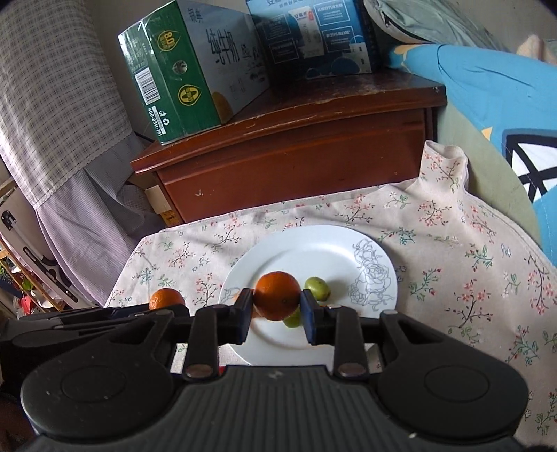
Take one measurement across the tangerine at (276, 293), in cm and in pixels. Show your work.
Real span ≈ 2.8 cm
Edge pixels: (276, 271), (276, 320)
Apparent span = 320 − 271 = 49 px
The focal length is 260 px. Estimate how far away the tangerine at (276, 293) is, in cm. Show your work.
Depth = focal length × real span ÷ apparent span = 260 × 2.8 ÷ 49 = 14.9 cm
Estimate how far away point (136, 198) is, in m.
0.57
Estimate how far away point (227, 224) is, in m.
0.43
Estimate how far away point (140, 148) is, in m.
0.64
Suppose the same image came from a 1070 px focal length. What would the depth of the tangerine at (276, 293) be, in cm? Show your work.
Depth = focal length × real span ÷ apparent span = 1070 × 2.8 ÷ 49 = 61.1 cm
